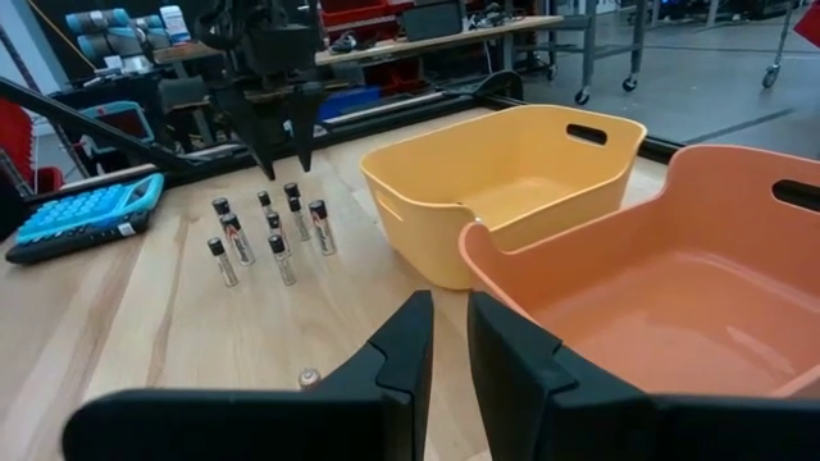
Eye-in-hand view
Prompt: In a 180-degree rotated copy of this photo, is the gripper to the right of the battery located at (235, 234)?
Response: no

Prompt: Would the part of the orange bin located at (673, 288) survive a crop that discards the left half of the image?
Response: yes

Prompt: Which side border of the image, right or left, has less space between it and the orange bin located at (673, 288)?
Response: right

